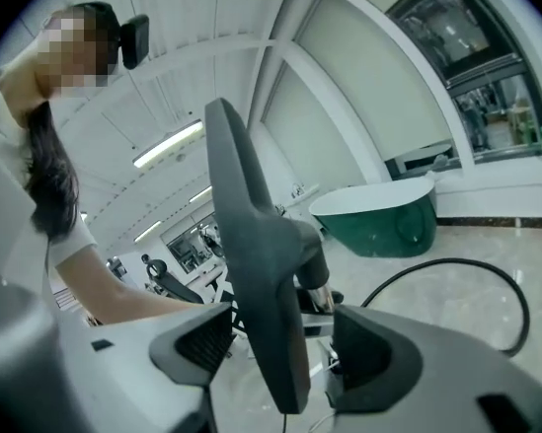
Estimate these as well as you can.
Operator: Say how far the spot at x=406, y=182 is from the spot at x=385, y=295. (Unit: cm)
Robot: 95.6
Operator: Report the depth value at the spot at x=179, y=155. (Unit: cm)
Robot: 224.9
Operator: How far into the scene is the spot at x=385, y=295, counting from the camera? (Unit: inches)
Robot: 30.4
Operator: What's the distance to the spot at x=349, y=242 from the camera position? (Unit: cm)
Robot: 130.0
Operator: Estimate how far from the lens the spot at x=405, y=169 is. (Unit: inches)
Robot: 56.0
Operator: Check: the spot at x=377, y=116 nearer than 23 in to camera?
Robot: no
